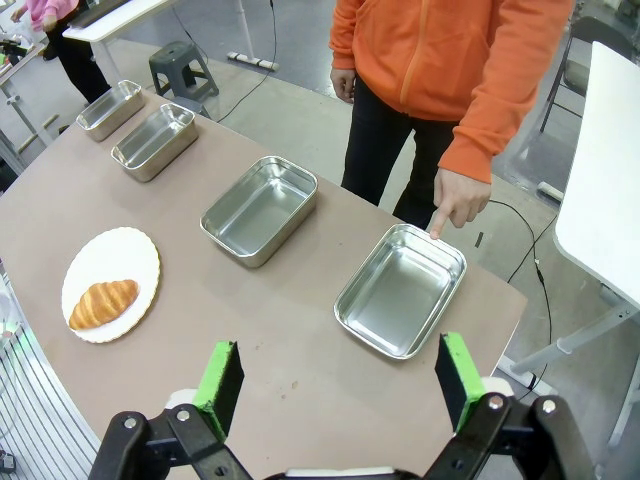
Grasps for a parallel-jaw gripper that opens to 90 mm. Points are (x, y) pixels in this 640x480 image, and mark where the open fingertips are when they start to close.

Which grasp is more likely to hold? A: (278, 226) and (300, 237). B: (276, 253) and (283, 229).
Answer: A

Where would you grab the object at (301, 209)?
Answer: [[268, 232], [282, 262]]

